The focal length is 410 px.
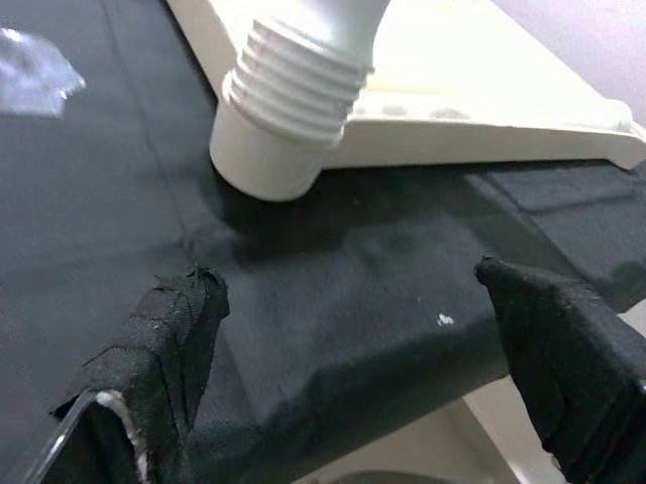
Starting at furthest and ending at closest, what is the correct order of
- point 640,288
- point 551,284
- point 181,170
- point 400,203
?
point 640,288 > point 400,203 > point 181,170 > point 551,284

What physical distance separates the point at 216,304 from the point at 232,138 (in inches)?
4.16

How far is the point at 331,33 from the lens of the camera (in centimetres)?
14.6

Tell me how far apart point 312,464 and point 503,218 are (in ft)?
0.619

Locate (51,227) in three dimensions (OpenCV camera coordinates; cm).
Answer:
(-9.3, -0.5, 14.0)

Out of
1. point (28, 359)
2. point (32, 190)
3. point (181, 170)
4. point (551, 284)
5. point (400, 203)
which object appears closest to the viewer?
point (551, 284)

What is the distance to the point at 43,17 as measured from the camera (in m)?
0.207

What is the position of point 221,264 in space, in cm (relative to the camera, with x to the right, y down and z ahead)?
(-4.0, 0.9, 15.9)

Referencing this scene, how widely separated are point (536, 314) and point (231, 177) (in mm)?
142

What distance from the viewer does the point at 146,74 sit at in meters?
0.211

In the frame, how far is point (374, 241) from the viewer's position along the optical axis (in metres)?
0.202

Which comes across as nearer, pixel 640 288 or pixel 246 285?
pixel 246 285

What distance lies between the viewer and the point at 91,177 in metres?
0.158

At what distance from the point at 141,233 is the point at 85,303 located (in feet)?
0.114

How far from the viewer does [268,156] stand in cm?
17.6

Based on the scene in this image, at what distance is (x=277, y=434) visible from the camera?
0.138m

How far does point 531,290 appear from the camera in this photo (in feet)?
0.271

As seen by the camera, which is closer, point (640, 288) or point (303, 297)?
point (303, 297)

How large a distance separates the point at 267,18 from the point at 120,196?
8.7cm

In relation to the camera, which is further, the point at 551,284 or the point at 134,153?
the point at 134,153

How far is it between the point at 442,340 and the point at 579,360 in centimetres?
12.0

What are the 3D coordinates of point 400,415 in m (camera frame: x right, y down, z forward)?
(0.036, 0.082, 0.190)

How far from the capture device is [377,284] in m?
0.184
